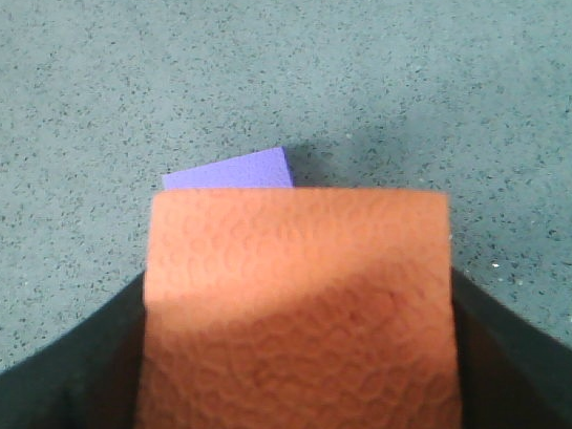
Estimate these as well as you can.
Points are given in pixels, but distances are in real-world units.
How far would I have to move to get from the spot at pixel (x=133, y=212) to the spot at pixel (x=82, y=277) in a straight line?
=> About 0.046 meters.
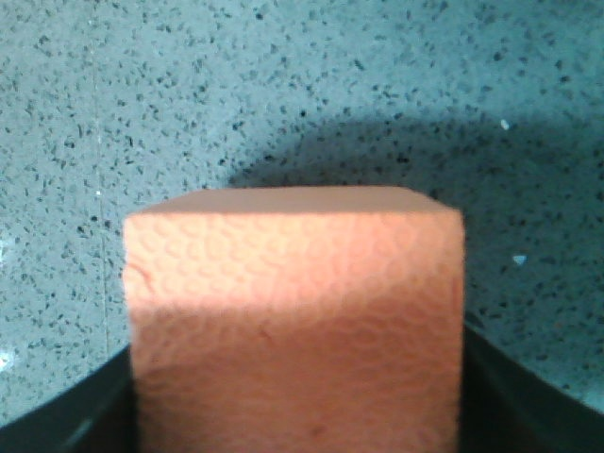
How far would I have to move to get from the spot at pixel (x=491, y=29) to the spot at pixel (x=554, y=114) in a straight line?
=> About 0.026 meters.
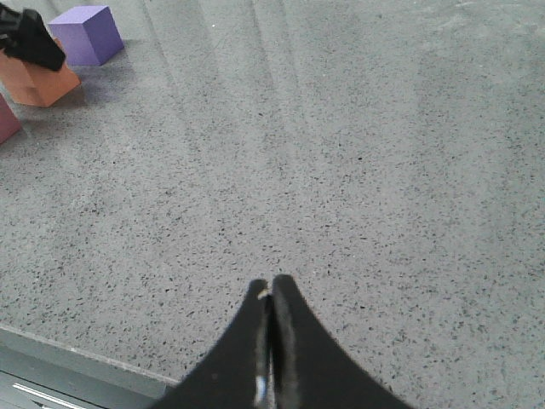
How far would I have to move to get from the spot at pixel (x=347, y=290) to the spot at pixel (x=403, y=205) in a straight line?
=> About 0.081 meters.
